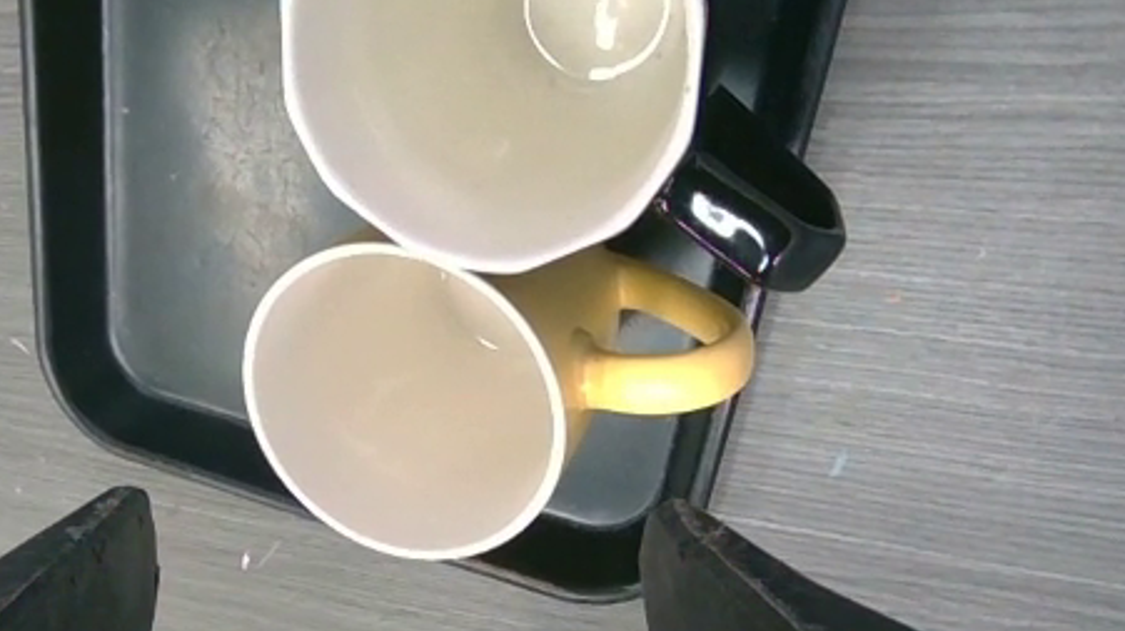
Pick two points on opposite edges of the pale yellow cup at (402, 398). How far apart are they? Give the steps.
Real size: about 10.7 cm
Edges: (244, 393), (693, 409)
Size in pixels = sqrt((693 - 244)^2 + (409 - 393)^2) = 449 px
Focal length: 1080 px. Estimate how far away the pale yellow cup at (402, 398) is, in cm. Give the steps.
Distance from the camera = focal length * real size / size in pixels = 1080 * 10.7 / 449 = 25.7 cm
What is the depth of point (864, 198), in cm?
29.3
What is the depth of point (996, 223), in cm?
28.4
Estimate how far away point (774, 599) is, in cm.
10.2
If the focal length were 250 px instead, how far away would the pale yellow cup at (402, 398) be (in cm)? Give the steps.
Distance from the camera = focal length * real size / size in pixels = 250 * 10.7 / 449 = 6.0 cm
